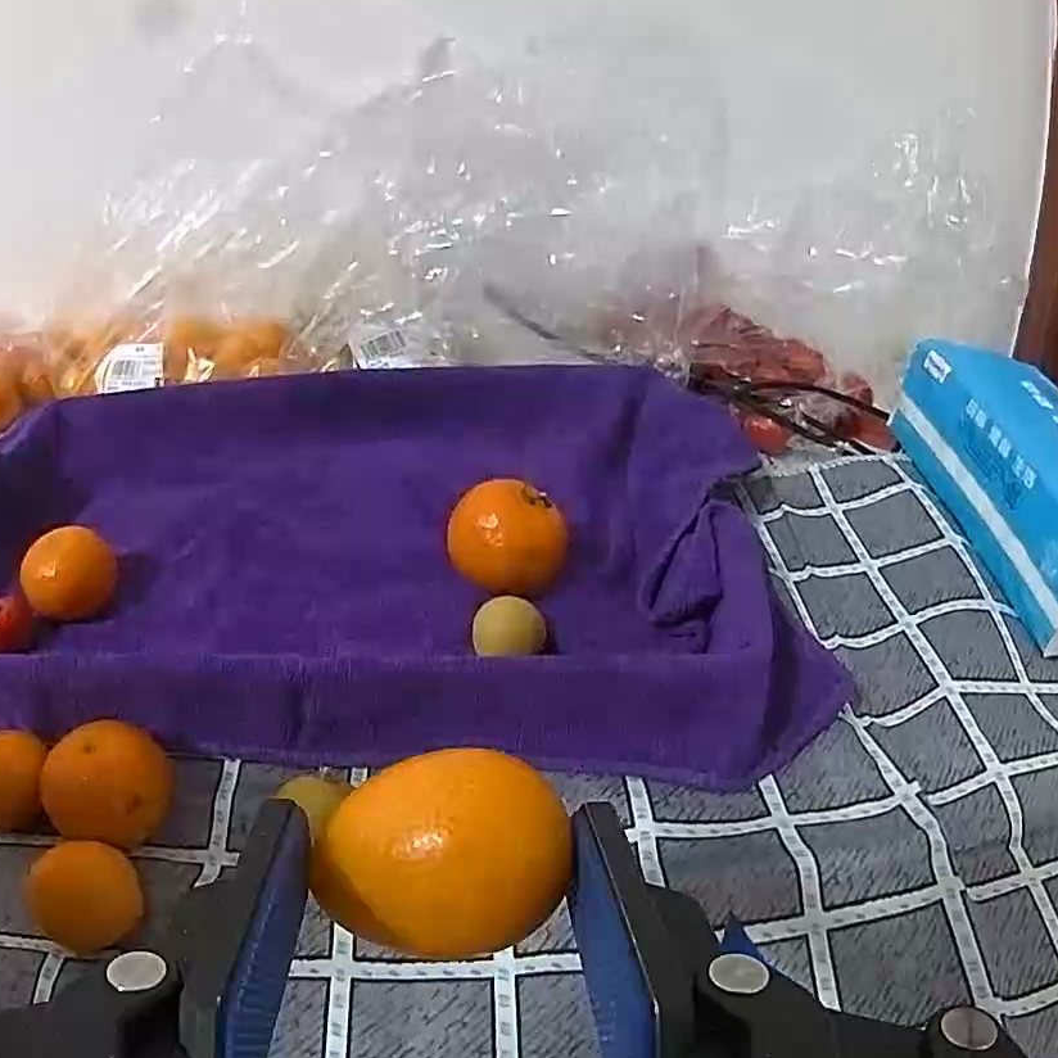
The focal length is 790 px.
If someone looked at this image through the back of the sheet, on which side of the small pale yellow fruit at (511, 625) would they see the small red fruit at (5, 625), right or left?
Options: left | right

right

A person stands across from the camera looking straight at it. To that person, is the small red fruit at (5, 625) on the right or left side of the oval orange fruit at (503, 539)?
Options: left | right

right

